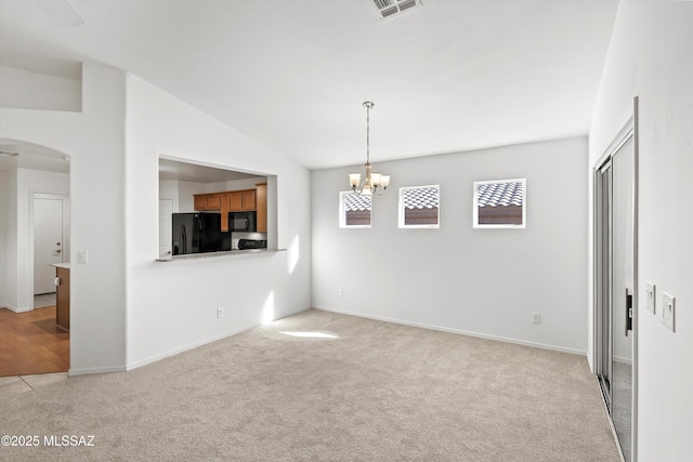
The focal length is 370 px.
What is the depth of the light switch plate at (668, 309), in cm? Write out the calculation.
Endpoints: (668, 294), (668, 329)
Physical size ≈ 12.4 cm
Size in pixels = 329 - 294 = 35 px
Distance = focal length * physical size / size in pixels = 370 * 12.4 / 35 = 131.1 cm
